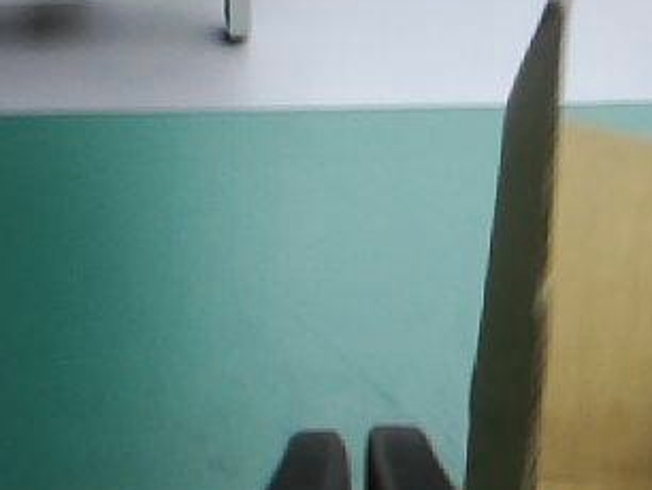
[request] How far is the spot at pixel [478, 75] to the spot at pixel [450, 186]?
(A) 7.3 feet
(B) 5.0 feet
[reply] B
[request] Quick one: depth of the spot at pixel [439, 45]?
(A) 7.3 feet
(B) 4.8 feet
[reply] A
[request] Is distance camera to the spot at pixel [478, 75] smaller than 4.2 feet?
(A) No
(B) Yes
[reply] A
[request] Seen from the camera, which is farther off, the spot at pixel [450, 186] or the spot at pixel [269, 45]?
(A) the spot at pixel [450, 186]
(B) the spot at pixel [269, 45]
[reply] B
[request] Depth estimate for the spot at pixel [633, 26], please.
(A) 7.6 feet
(B) 14.4 feet
(C) 4.0 feet
(D) 2.1 feet
[reply] A
[request] camera to the spot at pixel [141, 77] distance pls
(A) 6.9 feet
(B) 1.4 feet
(C) 4.0 feet
(D) 2.3 feet
[reply] A
[request] Give an estimate of the distance between the spot at pixel [339, 224] and the spot at pixel [633, 26].
(A) 6.1 feet
(B) 13.3 feet
[reply] A
[request] how far away is the spot at pixel [339, 224] from the camera in this shot
(A) 2.1 feet
(B) 1.0 feet
(C) 4.2 feet
[reply] A
